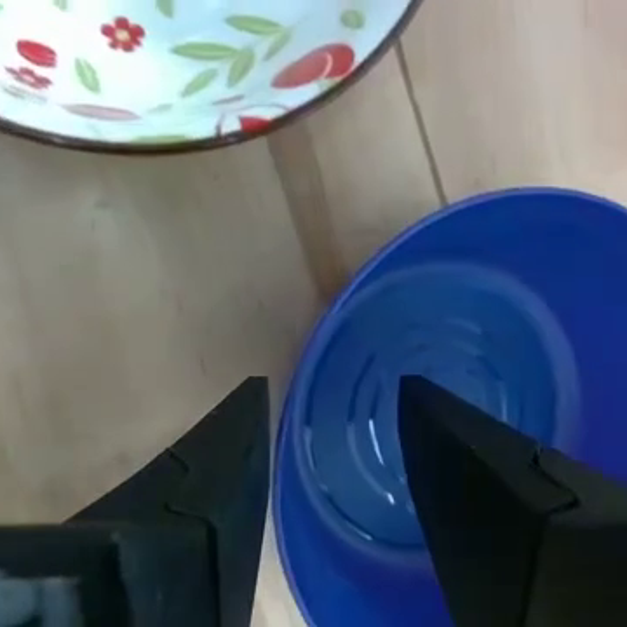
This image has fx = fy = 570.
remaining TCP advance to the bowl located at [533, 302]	6cm
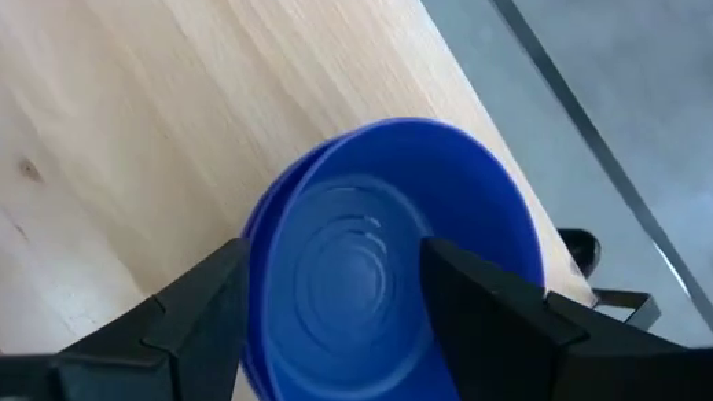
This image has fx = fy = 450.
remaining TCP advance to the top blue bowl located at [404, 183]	8cm
